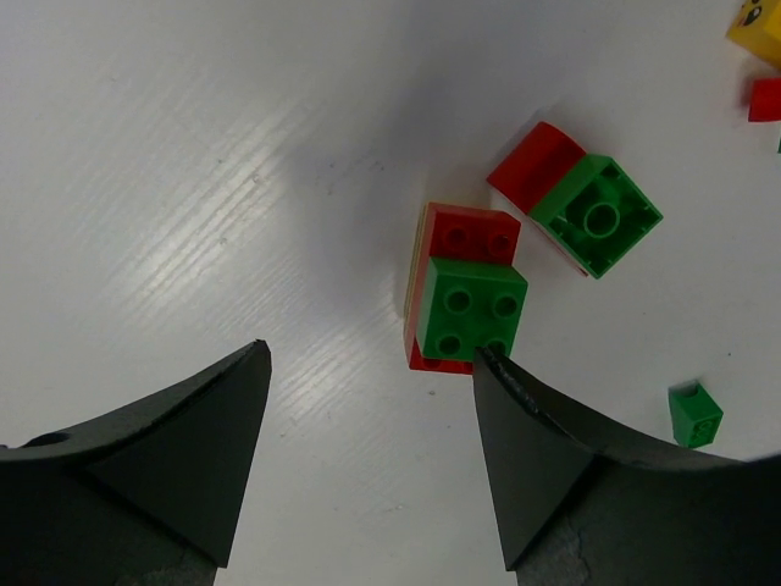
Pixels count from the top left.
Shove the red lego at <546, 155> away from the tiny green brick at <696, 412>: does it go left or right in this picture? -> left
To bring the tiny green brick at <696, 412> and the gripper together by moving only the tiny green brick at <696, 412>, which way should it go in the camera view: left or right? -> left
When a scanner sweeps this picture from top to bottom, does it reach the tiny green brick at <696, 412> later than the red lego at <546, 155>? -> yes
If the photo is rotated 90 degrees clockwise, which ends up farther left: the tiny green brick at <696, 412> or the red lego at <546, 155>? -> the tiny green brick
